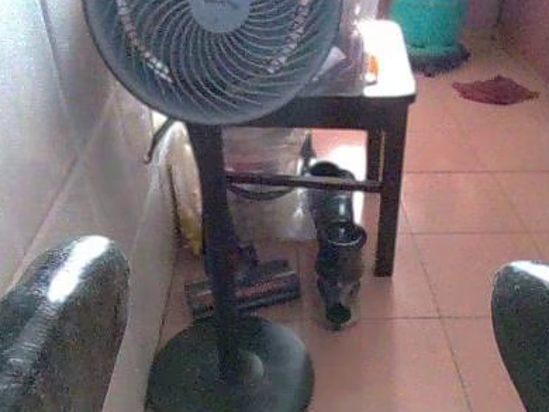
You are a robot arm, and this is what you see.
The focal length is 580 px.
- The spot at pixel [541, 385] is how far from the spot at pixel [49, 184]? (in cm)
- roughly 50.5 centimeters
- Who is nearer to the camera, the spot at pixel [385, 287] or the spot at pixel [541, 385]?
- the spot at pixel [541, 385]
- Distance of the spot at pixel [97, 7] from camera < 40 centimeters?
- no
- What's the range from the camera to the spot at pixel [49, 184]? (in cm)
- roughly 52.4 centimeters
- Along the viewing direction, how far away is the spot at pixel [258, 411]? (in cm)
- roughly 85.2 centimeters
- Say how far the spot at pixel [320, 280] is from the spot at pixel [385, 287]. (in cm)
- roughly 16.7 centimeters
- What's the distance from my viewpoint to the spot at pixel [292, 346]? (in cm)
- roughly 93.8 centimeters
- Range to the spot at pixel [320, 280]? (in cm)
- roughly 96.5 centimeters
